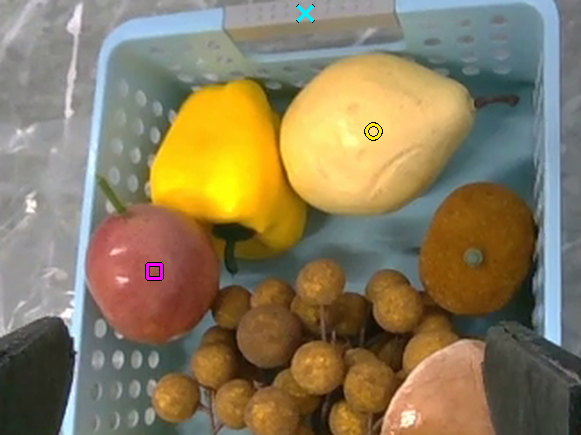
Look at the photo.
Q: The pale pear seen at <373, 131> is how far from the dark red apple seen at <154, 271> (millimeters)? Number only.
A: 110
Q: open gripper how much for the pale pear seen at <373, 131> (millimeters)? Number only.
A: 73
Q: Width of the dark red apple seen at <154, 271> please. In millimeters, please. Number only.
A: 57
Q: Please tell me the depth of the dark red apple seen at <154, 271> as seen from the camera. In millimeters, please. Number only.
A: 294
